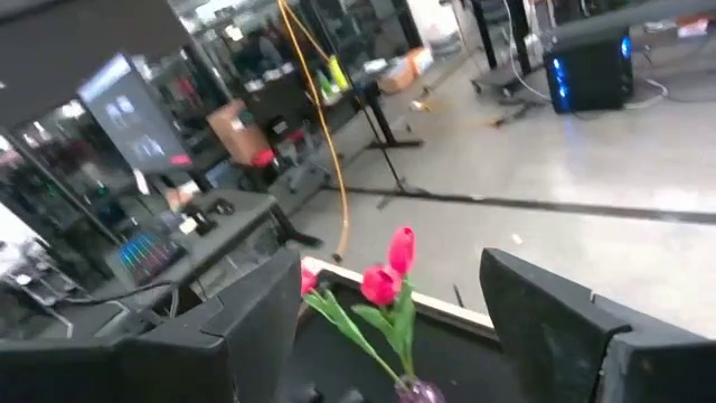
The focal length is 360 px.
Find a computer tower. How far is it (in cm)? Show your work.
Pixel: (587, 65)
Opposite edges: (585, 40), (598, 108)
Apparent size = √((598 - 585)² + (108 - 40)²) = 69 px
True size ≈ 50.1 cm
Distance from the camera = focal length · true size / apparent size = 360 · 50.1 / 69 = 261.4 cm
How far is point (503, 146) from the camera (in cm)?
278.6
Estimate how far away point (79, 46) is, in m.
2.881
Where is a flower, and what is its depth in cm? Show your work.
Pixel: (382, 284)
Opposite edges: (364, 280), (400, 292)
Apparent size = √((400 - 364)² + (292 - 280)²) = 38 px
True size ≈ 3.4 cm
Distance from the camera = focal length · true size / apparent size = 360 · 3.4 / 38 = 32.2 cm
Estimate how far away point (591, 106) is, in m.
2.638
